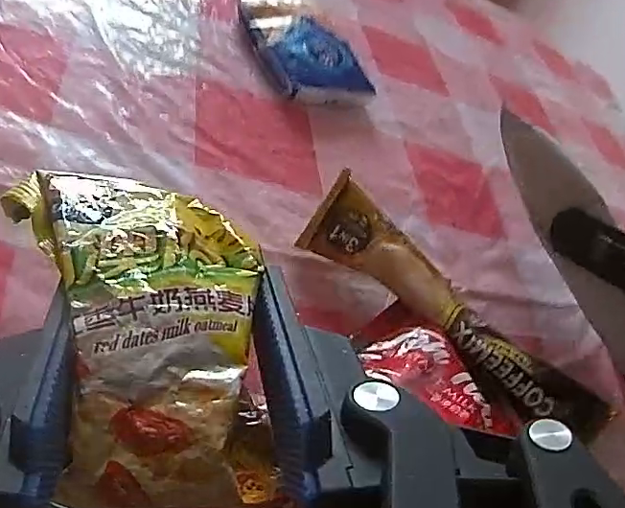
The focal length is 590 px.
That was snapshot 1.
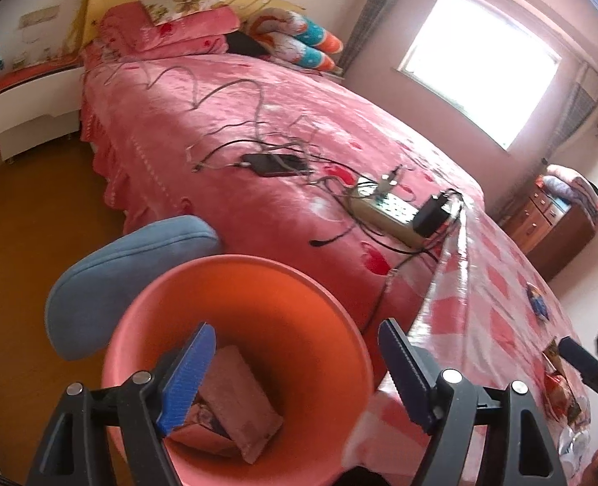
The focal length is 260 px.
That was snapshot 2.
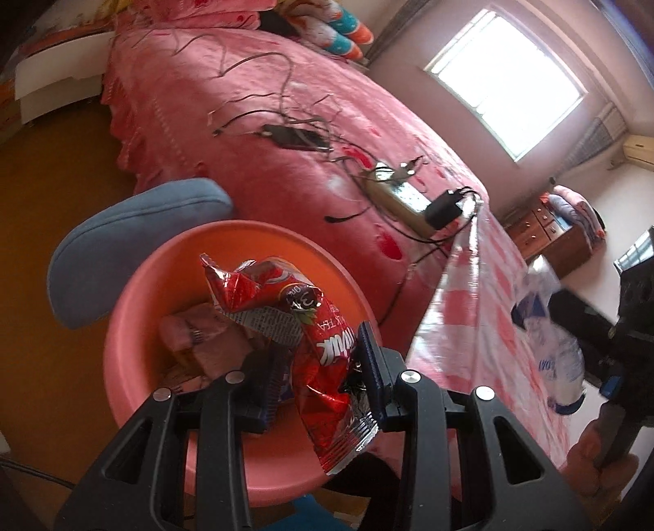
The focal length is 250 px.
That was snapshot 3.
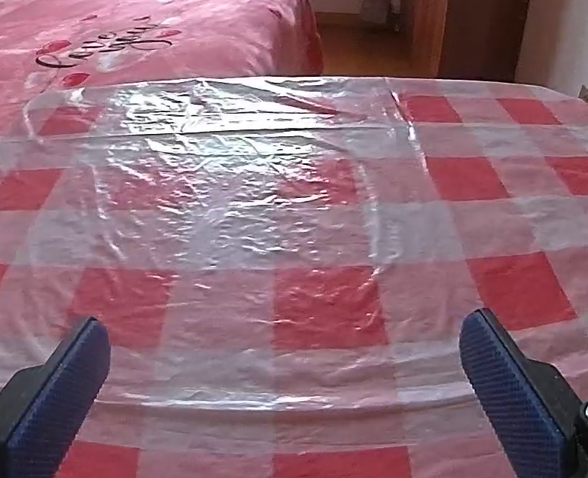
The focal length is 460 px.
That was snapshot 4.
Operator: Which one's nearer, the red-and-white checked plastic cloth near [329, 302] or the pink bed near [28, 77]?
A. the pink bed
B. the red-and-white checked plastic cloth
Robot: B
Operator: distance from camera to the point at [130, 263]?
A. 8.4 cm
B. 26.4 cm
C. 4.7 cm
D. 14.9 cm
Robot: B
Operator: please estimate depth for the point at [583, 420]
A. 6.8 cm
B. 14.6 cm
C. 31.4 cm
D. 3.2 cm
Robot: A
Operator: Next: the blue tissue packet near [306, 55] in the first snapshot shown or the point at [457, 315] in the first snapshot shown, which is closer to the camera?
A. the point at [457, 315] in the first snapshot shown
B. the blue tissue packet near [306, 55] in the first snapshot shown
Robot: A
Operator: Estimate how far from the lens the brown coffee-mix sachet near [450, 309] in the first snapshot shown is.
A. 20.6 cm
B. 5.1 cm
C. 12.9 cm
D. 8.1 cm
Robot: A
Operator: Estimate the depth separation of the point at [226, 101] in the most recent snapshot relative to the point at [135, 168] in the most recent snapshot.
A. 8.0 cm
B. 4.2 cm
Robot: A
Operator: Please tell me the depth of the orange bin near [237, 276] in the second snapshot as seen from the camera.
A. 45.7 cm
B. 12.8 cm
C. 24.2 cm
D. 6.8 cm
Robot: C
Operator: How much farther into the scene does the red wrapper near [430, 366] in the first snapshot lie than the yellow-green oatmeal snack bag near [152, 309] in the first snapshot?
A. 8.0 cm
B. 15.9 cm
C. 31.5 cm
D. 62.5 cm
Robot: A
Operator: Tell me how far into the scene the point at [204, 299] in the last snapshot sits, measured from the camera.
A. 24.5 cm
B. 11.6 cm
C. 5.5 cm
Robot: A
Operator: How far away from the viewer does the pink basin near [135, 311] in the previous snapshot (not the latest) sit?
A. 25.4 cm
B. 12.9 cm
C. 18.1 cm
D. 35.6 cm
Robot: B
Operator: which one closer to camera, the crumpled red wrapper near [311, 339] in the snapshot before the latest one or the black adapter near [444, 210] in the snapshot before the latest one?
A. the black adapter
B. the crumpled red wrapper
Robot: B
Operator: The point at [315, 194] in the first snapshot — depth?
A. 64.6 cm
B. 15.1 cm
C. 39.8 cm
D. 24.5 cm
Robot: D
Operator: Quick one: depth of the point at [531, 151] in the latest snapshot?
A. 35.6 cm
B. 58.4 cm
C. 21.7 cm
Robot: A
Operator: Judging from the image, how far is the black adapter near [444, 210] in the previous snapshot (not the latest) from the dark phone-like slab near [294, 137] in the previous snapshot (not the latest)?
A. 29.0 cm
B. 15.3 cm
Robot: A
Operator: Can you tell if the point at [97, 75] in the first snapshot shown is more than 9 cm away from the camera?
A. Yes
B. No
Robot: A
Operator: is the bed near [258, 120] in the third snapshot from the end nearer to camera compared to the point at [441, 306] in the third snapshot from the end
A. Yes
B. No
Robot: B
